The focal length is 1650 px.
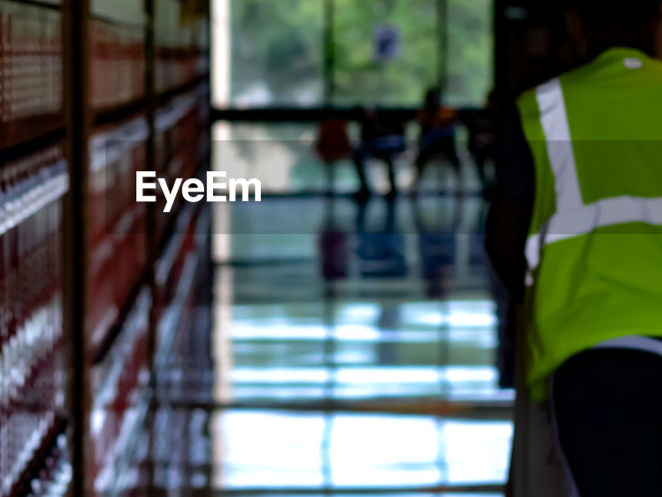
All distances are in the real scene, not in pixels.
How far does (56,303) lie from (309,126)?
50.7ft

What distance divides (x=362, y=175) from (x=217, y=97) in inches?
149

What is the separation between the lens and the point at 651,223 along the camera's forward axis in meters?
2.52

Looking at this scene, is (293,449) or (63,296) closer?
(63,296)

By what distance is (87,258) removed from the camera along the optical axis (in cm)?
456

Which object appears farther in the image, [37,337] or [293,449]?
[293,449]

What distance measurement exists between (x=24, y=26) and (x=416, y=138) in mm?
15453

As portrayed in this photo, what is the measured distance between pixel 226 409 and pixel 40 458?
252 cm

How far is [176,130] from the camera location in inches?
421

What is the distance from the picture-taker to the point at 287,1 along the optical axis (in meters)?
20.0

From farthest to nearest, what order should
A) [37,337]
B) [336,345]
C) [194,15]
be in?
[194,15] → [336,345] → [37,337]

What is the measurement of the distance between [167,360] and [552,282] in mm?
4915

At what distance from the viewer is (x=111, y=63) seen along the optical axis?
5.77 m

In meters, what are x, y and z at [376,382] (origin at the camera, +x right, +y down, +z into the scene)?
(0.19, 0.55, 6.84)

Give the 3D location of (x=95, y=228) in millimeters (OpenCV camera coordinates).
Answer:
(-703, -59, 4898)

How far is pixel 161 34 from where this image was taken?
917 cm

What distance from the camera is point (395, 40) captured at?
784 inches

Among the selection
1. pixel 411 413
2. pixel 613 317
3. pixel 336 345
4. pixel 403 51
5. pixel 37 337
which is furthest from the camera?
pixel 403 51

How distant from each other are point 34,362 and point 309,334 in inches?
180

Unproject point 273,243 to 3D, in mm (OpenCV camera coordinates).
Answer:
(-454, -39, 12954)

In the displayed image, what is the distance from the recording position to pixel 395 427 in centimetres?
597

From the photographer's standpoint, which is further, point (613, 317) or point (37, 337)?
point (37, 337)

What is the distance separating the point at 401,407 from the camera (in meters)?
6.33
